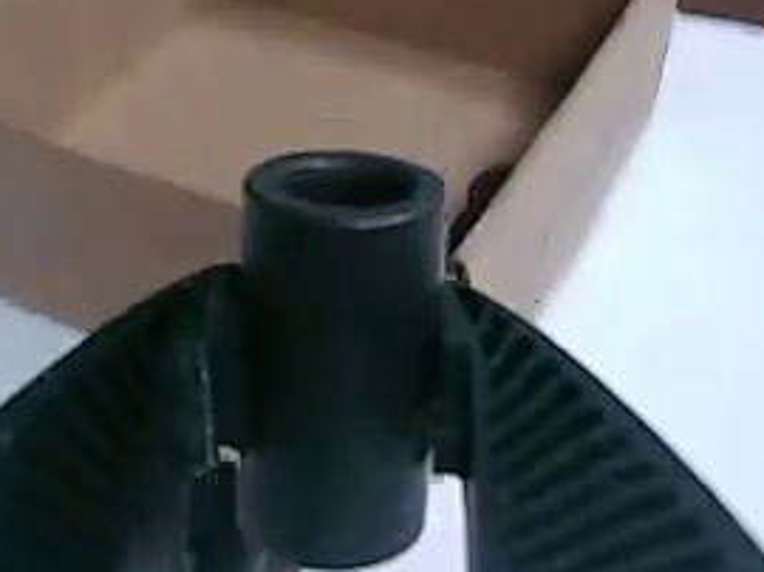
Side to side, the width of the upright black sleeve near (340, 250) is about 1.9cm.
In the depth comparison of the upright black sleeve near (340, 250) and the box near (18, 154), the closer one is the upright black sleeve.
